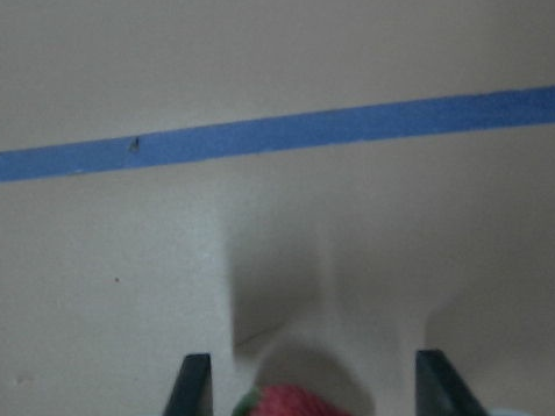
Operator: Tell me the distance from the viewpoint to the point at (128,134).
A: 0.291m
B: 0.164m
Robot: B
Operator: What distance separates the point at (449,52) from the camera?
A: 0.146m
B: 0.070m
Robot: A
Operator: depth from camera for the point at (166,325)
A: 0.171m
B: 0.096m
Robot: A
Operator: depth of the point at (65,312)
A: 0.176m
B: 0.302m
C: 0.517m
D: 0.103m
Robot: A
Operator: Tell me the distance between the point at (449,52) and the point at (27,289).
A: 0.086m
B: 0.150m
Robot: B
Operator: does the point at (27,289) sit further than 0.36m away from the lens
A: Yes
B: No
Robot: B
